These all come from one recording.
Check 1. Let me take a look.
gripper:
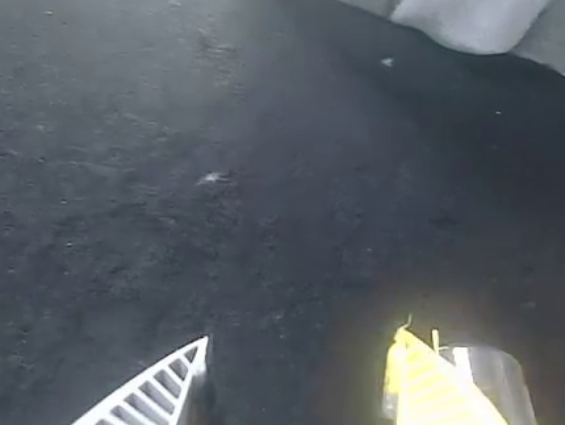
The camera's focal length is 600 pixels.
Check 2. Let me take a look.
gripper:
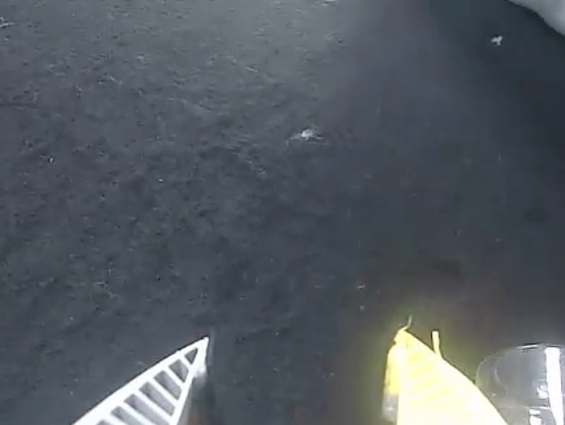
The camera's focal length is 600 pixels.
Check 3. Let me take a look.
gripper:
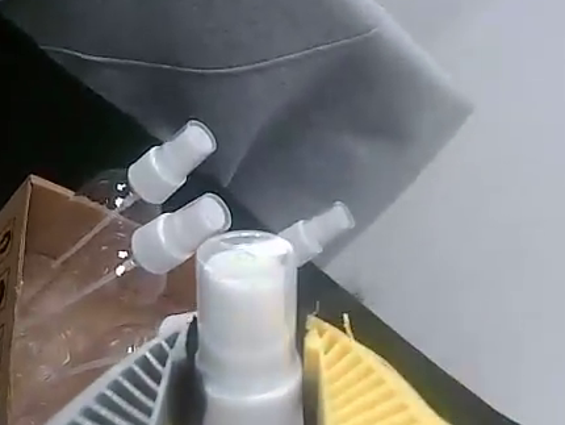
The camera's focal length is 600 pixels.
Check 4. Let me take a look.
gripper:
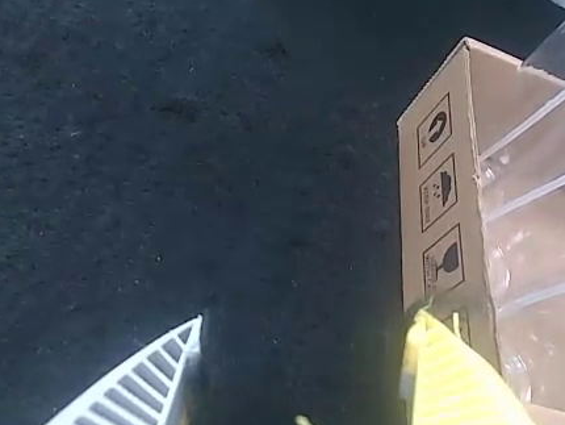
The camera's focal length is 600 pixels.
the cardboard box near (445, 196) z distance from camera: 22.1 cm.
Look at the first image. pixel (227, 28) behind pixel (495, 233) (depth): 10.0 cm.
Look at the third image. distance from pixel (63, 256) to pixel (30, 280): 2.3 cm.
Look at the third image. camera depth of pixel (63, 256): 34.3 cm.
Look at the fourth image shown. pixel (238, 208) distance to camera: 22.8 cm.
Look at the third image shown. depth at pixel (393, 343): 63.9 cm.
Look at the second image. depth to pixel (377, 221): 26.2 cm.
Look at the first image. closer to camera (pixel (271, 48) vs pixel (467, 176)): Pixel (467, 176).
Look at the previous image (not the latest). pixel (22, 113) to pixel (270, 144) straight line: 20.1 cm.
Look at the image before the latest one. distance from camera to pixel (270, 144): 52.7 cm.
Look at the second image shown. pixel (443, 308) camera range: 23.9 cm.
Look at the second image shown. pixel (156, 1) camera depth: 33.1 cm.
